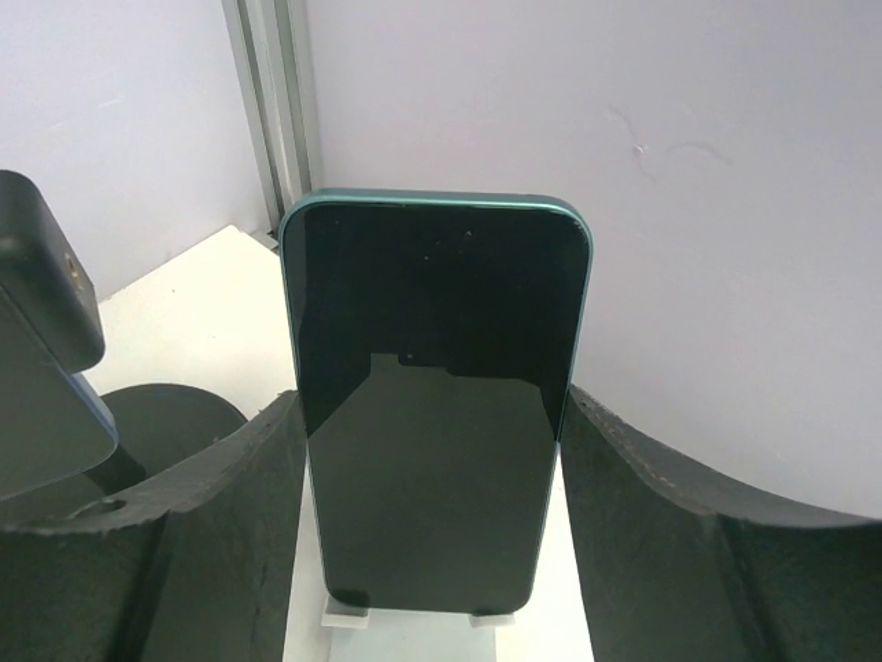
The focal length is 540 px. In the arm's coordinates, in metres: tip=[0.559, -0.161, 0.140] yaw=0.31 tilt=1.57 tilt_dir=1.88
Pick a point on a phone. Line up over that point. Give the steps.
Phone: at (430, 414)
Where the gripper would land: (437, 401)
Error right in the picture ≈ -0.002 m
Error up in the picture ≈ -0.008 m
Picture right, in the arm's axes = (cos(yaw), sin(yaw)) = (cos(0.31), sin(0.31)) = (0.952, 0.305)
Picture up, in the arm's axes = (-sin(yaw), cos(yaw)) = (-0.305, 0.952)
Move = error right · picture right + error up · picture up = -0.002 · (0.952, 0.305) + (-0.008) · (-0.305, 0.952) = (0.001, -0.008) m
Goal = tip + move = (0.559, -0.161) + (0.001, -0.008) = (0.560, -0.169) m
Length of the move = √(0.001² + (-0.008)²) = 0.008 m
Lined up before moving (within 0.02 m)? 0.008 < 0.02, so yes
